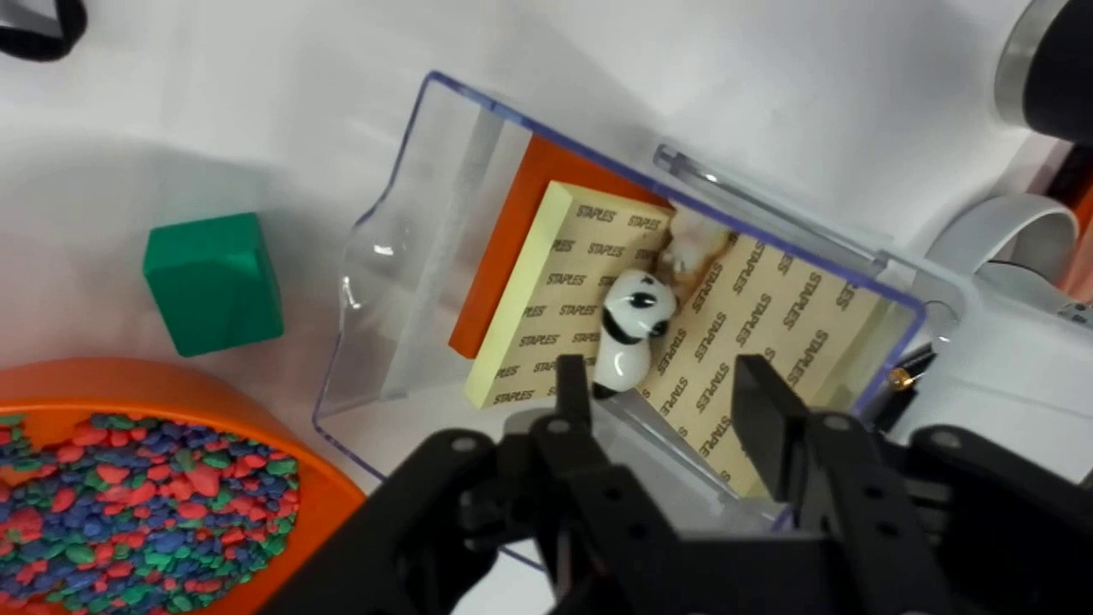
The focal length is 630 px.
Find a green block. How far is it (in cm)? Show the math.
Location: (213, 283)
Edge pixels: (198, 220), (226, 348)
Size in the image = sqrt((226 - 198)**2 + (348 - 220)**2) = 131 px
Real size ~ 4.0 cm
Depth = focal length * real size / size in the image = 630 * 4.0 / 131 = 19.2 cm
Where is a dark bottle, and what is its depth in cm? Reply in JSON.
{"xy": [1055, 73], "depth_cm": 27.0}
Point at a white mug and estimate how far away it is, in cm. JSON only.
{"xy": [1008, 231], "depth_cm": 31.4}
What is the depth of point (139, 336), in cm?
20.3
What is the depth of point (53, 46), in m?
0.15
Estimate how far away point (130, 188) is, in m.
0.18
